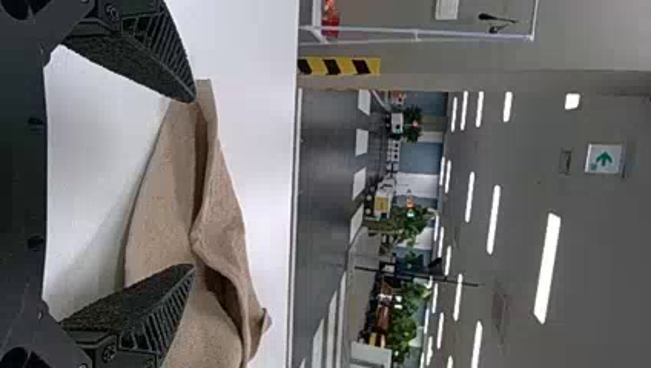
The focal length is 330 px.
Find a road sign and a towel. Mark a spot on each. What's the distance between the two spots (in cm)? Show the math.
Road sign: at (604, 163), depth ≈ 265.5 cm
Towel: at (186, 227), depth ≈ 32.0 cm
Gap across the image ≈ 239.0 cm
Depth gap = 265.5 - 32.0 = 233.5 cm
Distance = √(gap across the image² + depth gap²) = √(239.0² + 233.5²) = 334.1 cm
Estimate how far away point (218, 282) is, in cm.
36.3
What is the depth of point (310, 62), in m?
2.165
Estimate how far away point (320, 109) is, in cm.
397.3
